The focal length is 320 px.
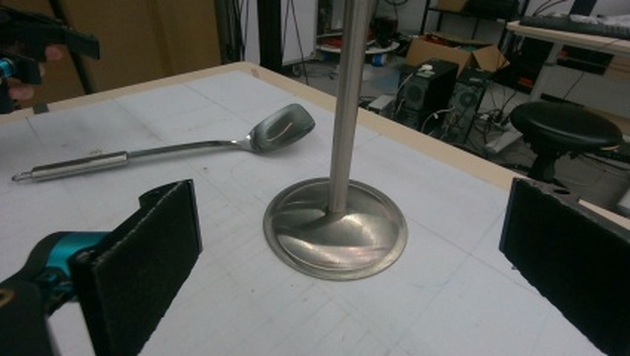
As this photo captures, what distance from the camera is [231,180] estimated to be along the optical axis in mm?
390

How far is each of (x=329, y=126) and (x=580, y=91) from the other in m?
1.84

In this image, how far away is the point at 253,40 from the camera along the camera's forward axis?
7.054ft

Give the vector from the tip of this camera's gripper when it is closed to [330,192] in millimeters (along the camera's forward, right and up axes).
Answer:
(202, 6, -8)

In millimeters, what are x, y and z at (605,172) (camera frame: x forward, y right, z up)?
(1608, 1457, 23)

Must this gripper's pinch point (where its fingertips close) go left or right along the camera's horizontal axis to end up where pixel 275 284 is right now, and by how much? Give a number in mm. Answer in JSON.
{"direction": "left", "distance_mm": 42}

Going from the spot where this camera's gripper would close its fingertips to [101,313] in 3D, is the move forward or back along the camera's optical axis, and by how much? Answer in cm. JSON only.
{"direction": "back", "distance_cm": 5.6}

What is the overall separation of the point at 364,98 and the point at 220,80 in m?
1.71

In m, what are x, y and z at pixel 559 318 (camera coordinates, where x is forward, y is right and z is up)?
(0.256, 0.195, -0.113)

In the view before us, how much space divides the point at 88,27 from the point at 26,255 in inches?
69.07

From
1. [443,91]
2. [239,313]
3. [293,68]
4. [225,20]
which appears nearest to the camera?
[239,313]

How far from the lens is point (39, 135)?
465mm

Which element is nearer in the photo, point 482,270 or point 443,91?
point 482,270

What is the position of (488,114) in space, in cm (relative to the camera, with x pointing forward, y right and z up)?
(199.8, 107.6, 38.9)

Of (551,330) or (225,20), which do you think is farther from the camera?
(225,20)

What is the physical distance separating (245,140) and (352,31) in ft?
0.86

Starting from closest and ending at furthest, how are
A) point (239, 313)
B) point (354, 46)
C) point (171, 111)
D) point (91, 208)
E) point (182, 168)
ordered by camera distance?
point (354, 46) < point (239, 313) < point (91, 208) < point (182, 168) < point (171, 111)

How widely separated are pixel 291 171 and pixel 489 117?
6.268 feet

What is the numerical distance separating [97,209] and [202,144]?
144 millimetres

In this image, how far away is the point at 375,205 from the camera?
0.35 metres

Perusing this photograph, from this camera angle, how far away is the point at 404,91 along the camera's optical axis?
5.512 feet

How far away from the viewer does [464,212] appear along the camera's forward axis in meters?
0.35

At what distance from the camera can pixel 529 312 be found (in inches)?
10.20

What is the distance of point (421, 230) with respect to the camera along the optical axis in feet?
1.08

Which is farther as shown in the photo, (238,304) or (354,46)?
(238,304)

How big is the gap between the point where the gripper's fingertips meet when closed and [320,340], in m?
0.17

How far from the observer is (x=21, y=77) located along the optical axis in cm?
30.6
